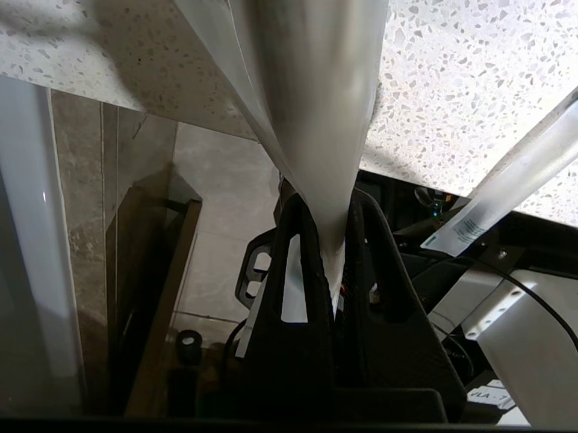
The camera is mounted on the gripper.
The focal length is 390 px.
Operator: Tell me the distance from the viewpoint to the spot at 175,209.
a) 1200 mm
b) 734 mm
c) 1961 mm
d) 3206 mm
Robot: a
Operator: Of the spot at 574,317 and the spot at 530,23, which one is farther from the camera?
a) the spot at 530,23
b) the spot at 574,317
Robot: b
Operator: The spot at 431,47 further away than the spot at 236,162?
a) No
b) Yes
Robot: a
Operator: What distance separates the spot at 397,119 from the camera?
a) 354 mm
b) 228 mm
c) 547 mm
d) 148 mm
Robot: b
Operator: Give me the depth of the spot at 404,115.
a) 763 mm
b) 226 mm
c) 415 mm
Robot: b
